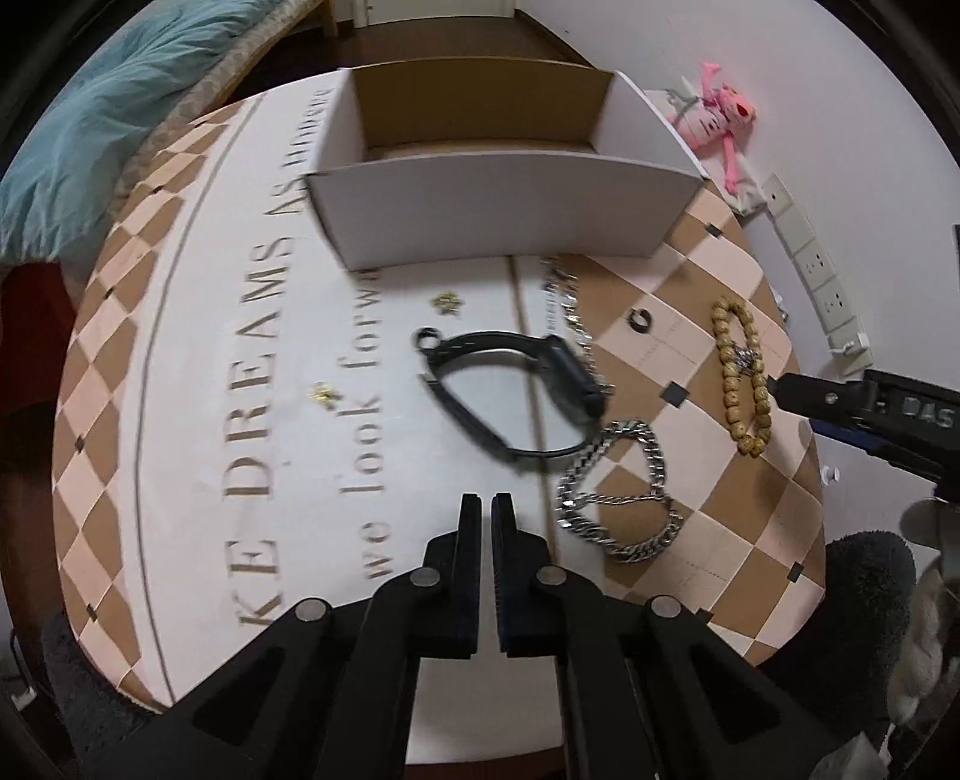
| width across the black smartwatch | 0.074m. |
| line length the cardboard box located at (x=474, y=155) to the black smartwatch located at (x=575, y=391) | 0.104m. |
